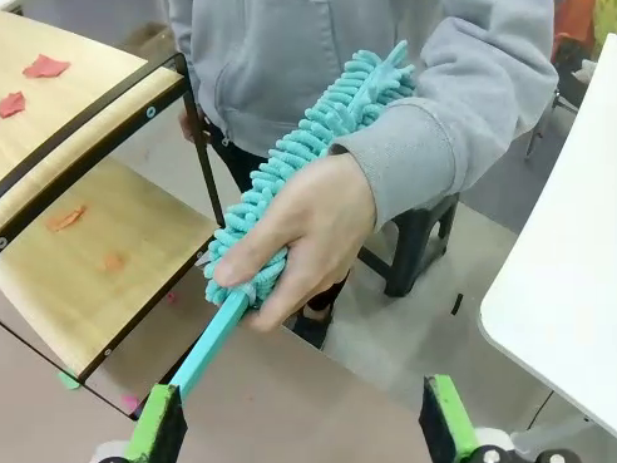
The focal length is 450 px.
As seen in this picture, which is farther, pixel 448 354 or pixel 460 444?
pixel 448 354

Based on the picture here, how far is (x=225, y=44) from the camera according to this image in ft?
1.892

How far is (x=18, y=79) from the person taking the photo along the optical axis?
1.005ft

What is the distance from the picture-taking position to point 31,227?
1.448 ft

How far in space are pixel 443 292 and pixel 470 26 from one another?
1.249 metres

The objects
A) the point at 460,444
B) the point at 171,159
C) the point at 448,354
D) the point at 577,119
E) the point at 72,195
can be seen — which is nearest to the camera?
the point at 460,444

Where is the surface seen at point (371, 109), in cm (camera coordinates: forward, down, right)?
(34.6, -9.6, 5.1)

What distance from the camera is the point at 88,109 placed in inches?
10.38

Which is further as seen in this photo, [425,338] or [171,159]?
[171,159]

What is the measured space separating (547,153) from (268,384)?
1983 mm

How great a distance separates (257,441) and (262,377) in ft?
0.254

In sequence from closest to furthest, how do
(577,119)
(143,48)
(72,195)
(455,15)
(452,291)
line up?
(455,15), (72,195), (577,119), (452,291), (143,48)

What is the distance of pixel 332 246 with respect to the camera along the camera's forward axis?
0.941 ft

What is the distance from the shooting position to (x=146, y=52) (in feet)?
6.951

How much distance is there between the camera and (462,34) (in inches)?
15.36

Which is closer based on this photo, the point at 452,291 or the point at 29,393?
the point at 29,393

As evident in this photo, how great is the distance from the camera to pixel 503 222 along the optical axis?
5.677 ft

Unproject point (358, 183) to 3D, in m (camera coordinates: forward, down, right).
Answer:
(0.289, -0.031, 0.032)

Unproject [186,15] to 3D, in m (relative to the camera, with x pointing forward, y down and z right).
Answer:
(0.634, -0.339, -0.184)

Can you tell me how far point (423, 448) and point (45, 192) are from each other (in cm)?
46.0

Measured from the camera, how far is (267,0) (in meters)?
0.485

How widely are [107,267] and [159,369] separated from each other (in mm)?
169

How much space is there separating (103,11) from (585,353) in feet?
9.849
